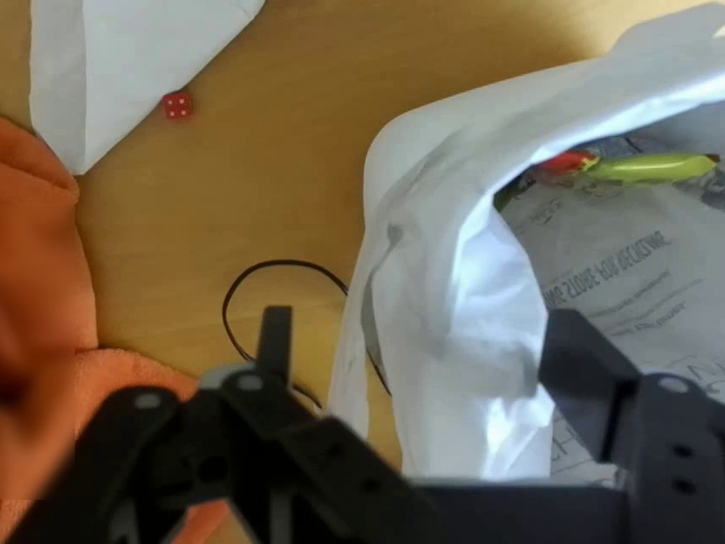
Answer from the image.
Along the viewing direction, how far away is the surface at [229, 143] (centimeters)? approximately 41.0 centimeters
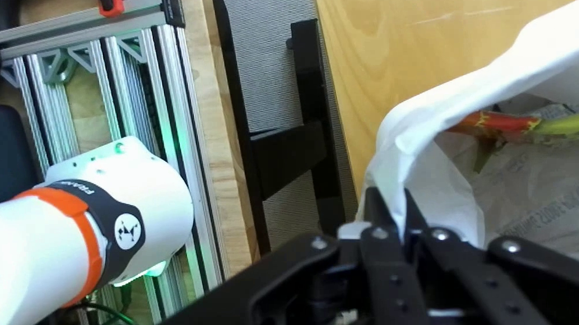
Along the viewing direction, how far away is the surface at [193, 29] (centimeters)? approximately 54.7 centimeters
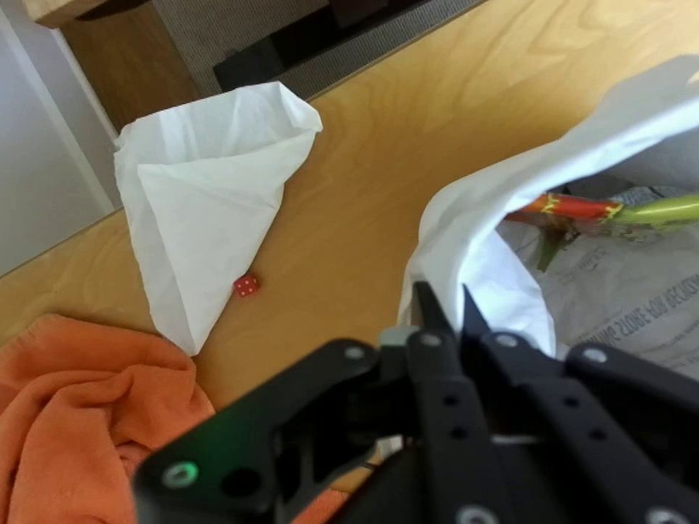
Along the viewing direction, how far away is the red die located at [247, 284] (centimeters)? approximately 44.9 centimeters
